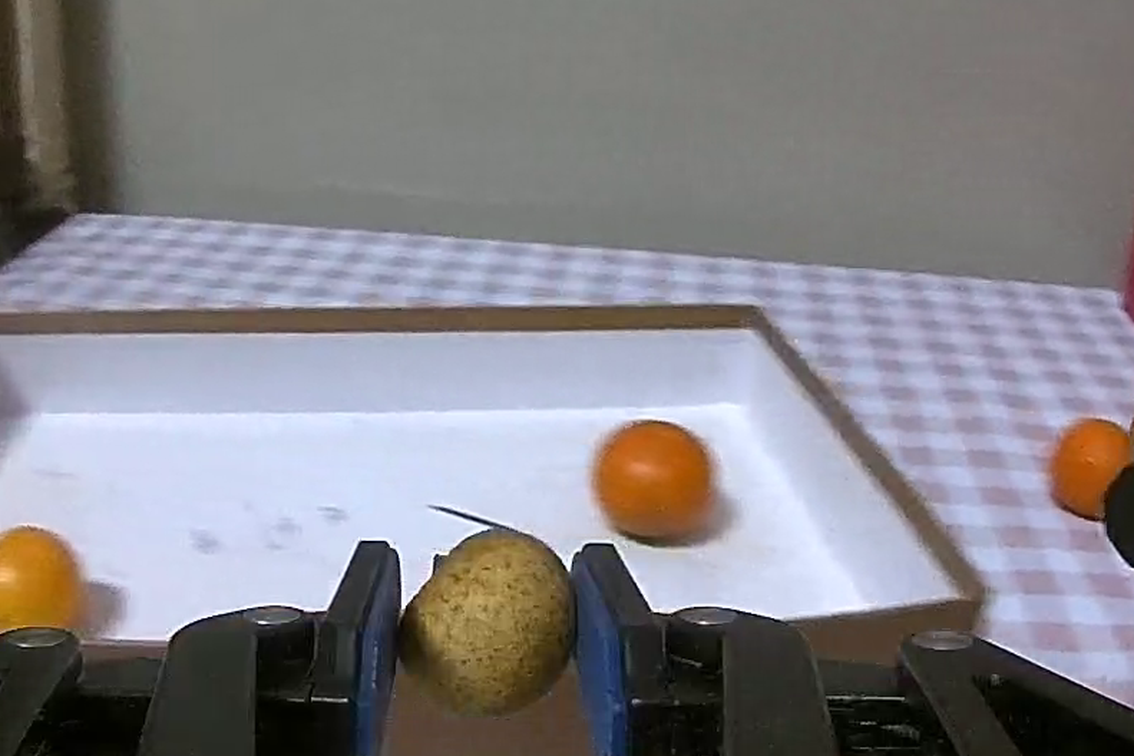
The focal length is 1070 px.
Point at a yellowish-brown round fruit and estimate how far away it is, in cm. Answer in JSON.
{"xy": [489, 620], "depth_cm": 12.9}
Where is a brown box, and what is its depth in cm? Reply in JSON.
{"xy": [445, 740], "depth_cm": 24.4}
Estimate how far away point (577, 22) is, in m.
0.66
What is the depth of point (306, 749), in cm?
10.1
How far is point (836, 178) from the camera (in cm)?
65.3
